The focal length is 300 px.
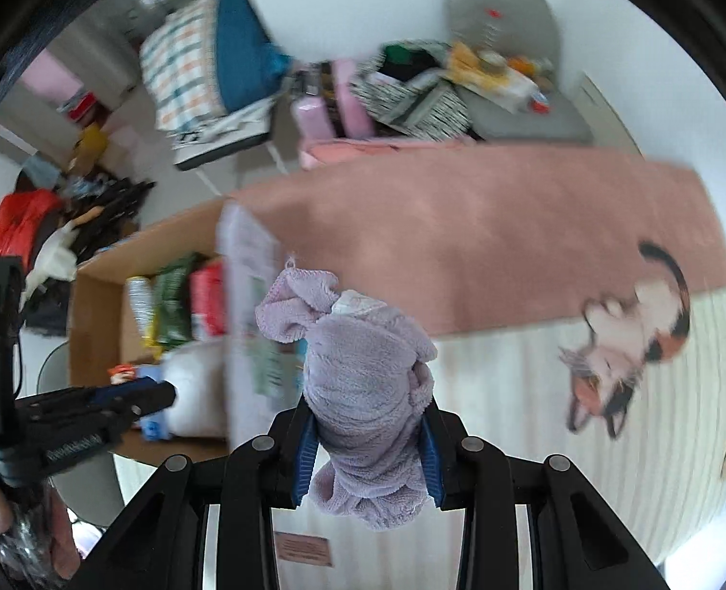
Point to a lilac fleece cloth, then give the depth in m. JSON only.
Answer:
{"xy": [364, 384], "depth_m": 0.092}

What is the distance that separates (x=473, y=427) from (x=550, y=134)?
81.3 cm

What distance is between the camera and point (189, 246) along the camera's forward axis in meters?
0.308

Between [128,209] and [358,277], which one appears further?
[128,209]

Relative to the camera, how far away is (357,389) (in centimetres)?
9.2

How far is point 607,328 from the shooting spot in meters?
0.250

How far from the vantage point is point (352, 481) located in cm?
9.6

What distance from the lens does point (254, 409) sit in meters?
0.212

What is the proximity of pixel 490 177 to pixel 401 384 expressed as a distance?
0.317 metres

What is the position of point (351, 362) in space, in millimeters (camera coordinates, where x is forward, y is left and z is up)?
(95, 4, -22)

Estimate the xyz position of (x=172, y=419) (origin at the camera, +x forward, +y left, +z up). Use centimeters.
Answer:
(25.8, 21.3, -13.5)

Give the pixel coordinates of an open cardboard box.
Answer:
(95, 293)

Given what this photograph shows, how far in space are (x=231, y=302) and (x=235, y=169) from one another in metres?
1.418

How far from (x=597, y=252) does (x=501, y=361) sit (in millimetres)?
188

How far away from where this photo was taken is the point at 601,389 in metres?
0.237

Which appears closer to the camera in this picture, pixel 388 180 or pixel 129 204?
pixel 388 180

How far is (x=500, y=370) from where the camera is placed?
0.879 ft

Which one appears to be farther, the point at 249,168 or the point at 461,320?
the point at 249,168

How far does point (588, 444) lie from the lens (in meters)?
0.226
